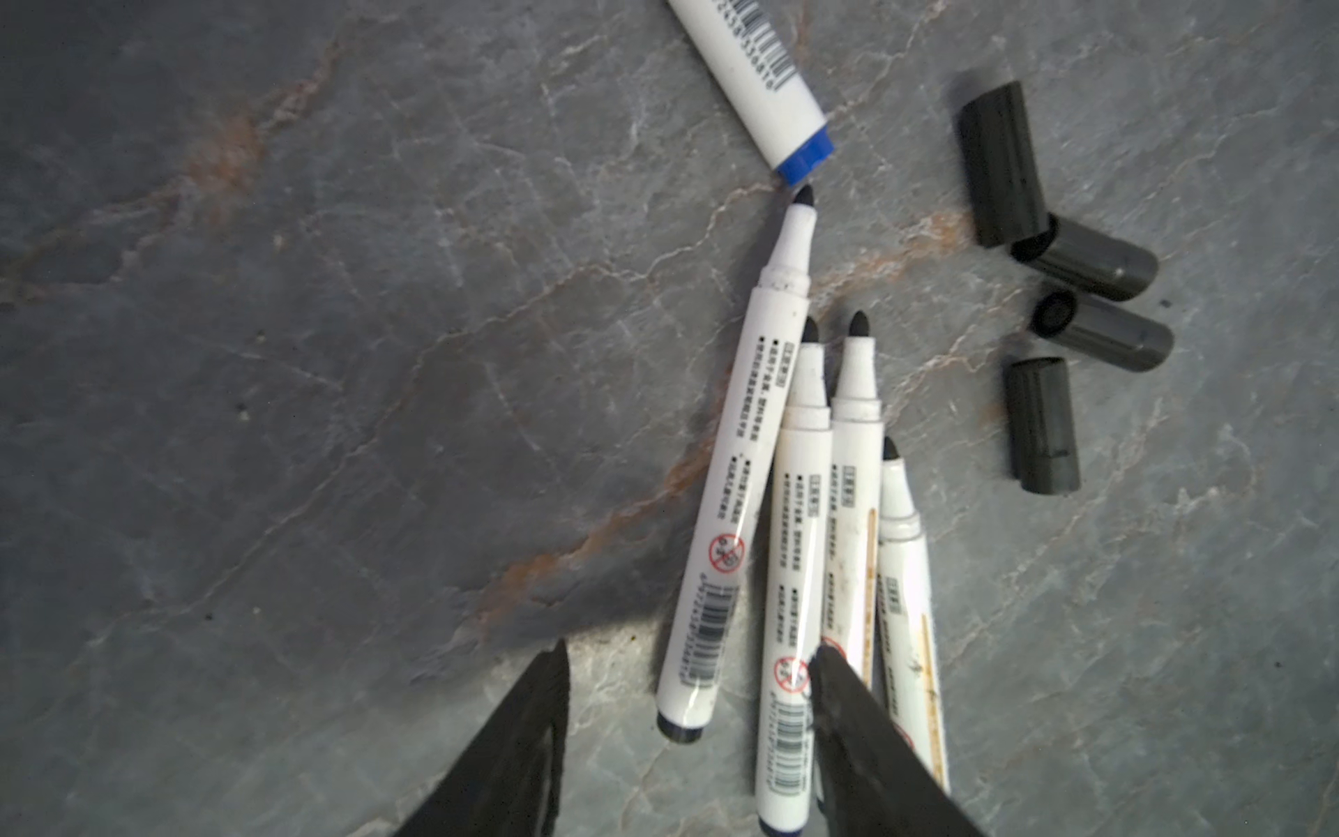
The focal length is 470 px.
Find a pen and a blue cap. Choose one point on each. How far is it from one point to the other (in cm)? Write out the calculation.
Pen: at (778, 303), depth ≈ 10.7 cm
Blue cap: at (792, 169), depth ≈ 10.8 cm
Gap in the image plane ≈ 2.9 cm
Depth gap = 10.8 - 10.7 = 0.1 cm
Straight-line distance = √(gap in the image plane² + depth gap²) = √(2.9² + 0.1²) = 2.9 cm
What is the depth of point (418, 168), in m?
0.098
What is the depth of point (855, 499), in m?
0.115
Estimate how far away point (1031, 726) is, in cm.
15.3
